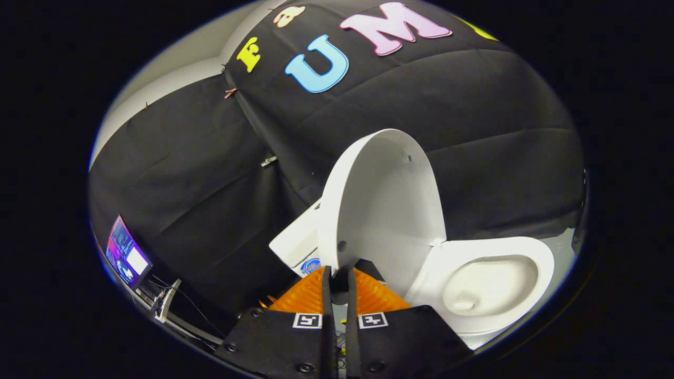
Tell me how far into the scene the white tank at x=295, y=242 sits, measured from the camera. Report lengths in m. -> 0.303 m
the depth at the spot at pixel x=385, y=123 (m)? -> 0.623 m
Looking at this photo, what's the depth of the spot at pixel x=261, y=207 (m)? -> 1.079 m
Guess how far the spot at pixel x=260, y=292 is from the lens. Report lengths in m. -> 0.888 m
Which one's nearer, the spot at pixel x=458, y=287 or the spot at pixel x=210, y=125? -> the spot at pixel x=458, y=287
For this image, determine the depth of the spot at pixel x=309, y=126. Report lengths in m. -> 0.851 m
